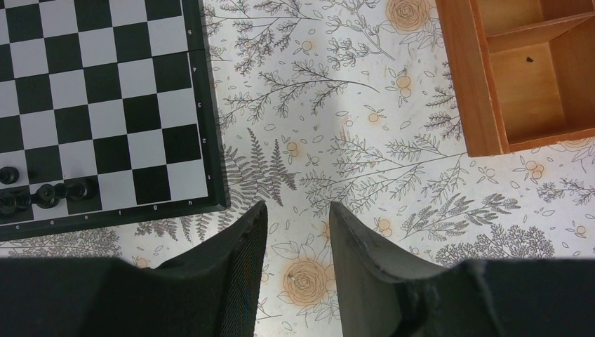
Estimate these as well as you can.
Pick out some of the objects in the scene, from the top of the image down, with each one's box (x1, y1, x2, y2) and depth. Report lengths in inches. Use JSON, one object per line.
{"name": "black and white chessboard", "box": [0, 0, 225, 241], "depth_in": 10.5}
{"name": "wooden box", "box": [436, 0, 595, 157], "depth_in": 10.6}
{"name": "black chess piece", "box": [0, 166, 20, 185], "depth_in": 10.4}
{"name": "black chess piece", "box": [55, 179, 95, 201], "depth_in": 10.2}
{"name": "black chess piece", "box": [15, 184, 60, 209], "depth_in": 9.1}
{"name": "black chess piece", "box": [0, 192, 18, 215], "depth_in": 10.1}

